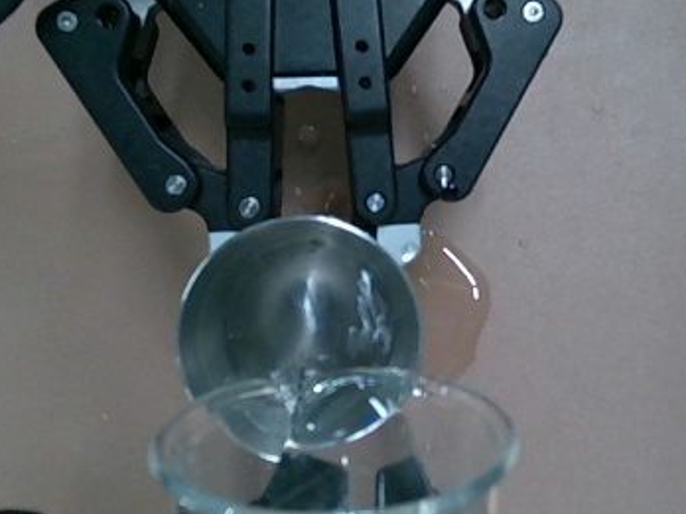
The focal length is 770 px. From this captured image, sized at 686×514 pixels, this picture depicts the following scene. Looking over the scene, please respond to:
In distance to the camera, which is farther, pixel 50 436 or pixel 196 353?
pixel 50 436

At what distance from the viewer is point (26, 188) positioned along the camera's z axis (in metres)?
0.295

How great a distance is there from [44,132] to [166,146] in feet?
0.487

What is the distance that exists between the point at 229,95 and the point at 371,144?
0.106ft

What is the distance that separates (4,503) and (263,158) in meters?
0.194

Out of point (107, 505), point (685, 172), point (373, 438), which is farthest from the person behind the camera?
point (107, 505)

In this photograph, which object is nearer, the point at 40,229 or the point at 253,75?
the point at 253,75

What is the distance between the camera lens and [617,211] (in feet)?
0.875

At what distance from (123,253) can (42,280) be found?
0.031 meters

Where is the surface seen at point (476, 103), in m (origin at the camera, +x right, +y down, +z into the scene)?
(0.030, -0.035, 0.168)

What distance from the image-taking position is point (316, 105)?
0.282 metres

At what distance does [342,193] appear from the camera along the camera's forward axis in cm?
28.0

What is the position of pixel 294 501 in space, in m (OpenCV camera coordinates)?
(-0.009, 0.046, 0.151)

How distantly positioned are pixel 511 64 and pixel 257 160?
61 millimetres

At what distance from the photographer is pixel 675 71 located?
0.266 m

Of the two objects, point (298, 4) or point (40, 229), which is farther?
point (40, 229)

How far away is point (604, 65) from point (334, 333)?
0.171 meters

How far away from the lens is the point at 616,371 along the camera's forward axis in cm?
26.5

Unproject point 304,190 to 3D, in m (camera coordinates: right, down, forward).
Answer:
(-0.014, -0.025, 0.282)

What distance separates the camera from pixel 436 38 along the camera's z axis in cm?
27.8

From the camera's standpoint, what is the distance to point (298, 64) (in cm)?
16.8

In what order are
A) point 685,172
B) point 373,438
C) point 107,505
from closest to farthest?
point 373,438 → point 685,172 → point 107,505

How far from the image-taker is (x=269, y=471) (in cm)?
15.3
